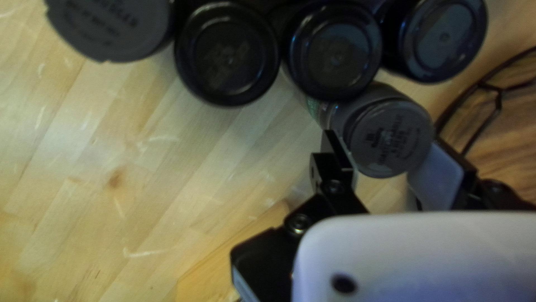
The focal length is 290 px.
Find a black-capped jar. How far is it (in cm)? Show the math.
Position in the image: (226, 43)
Edge pixels: (174, 52), (278, 53)
Apparent size = √((278 − 174)² + (53 − 52)²) = 104 px
Real size ≈ 4.3 cm
Distance from the camera = focal length × real size ÷ apparent size = 290 × 4.3 ÷ 104 = 12.0 cm
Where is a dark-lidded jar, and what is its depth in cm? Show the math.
Position in the image: (380, 123)
Edge pixels: (345, 145), (404, 94)
Apparent size = √((404 − 345)² + (145 − 94)²) = 78 px
Real size ≈ 3.5 cm
Distance from the camera = focal length × real size ÷ apparent size = 290 × 3.5 ÷ 78 = 13.0 cm
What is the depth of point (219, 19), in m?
0.114
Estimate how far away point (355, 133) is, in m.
0.134
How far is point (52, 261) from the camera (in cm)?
27.7
